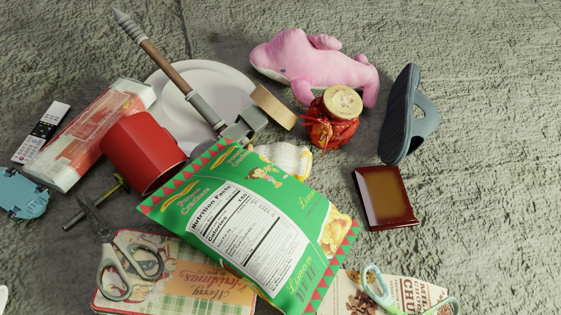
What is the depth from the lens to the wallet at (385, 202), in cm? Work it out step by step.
Opposite edges: (375, 165), (396, 228)
Actual size across the line of sight ≈ 11.4 cm
Size in the image = √((396 − 375)² + (228 − 165)²) = 66 px
Focal length ≈ 400 px
Depth = focal length × actual size / size in the image = 400 × 11.4 / 66 = 69.1 cm
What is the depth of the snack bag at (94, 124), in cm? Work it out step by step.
Opposite edges: (40, 183), (141, 82)
Actual size across the line of sight ≈ 22.8 cm
Size in the image = √((141 − 40)² + (183 − 82)²) = 143 px
Depth = focal length × actual size / size in the image = 400 × 22.8 / 143 = 63.8 cm
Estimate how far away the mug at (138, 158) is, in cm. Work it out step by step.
Opposite edges: (118, 121), (168, 181)
Actual size across the line of sight ≈ 12.0 cm
Size in the image = √((168 − 118)² + (181 − 121)²) = 78 px
Depth = focal length × actual size / size in the image = 400 × 12.0 / 78 = 61.5 cm
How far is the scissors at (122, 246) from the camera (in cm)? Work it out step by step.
Opposite edges: (88, 197), (113, 301)
Actual size across the line of sight ≈ 14.2 cm
Size in the image = √((113 − 88)² + (301 − 197)²) = 107 px
Depth = focal length × actual size / size in the image = 400 × 14.2 / 107 = 53.1 cm
